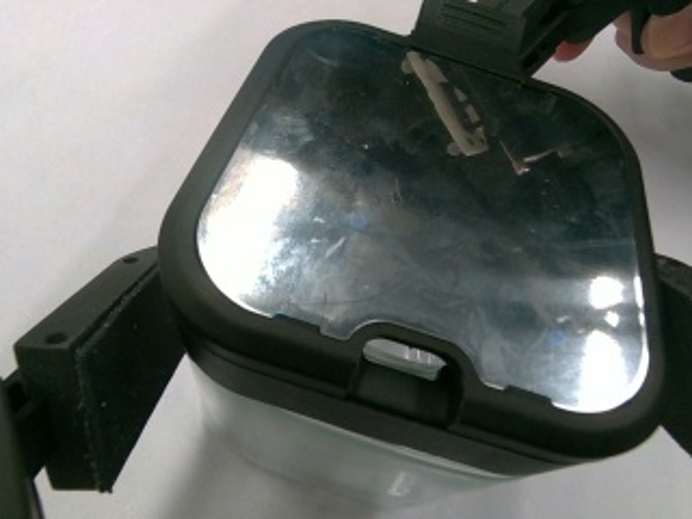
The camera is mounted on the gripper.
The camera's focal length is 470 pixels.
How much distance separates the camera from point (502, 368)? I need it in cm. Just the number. 6
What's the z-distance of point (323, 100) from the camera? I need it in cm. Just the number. 8
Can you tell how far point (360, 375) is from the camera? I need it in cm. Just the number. 6
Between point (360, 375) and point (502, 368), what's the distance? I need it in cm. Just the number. 2
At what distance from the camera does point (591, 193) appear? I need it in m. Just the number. 0.08
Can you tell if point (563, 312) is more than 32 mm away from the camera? yes
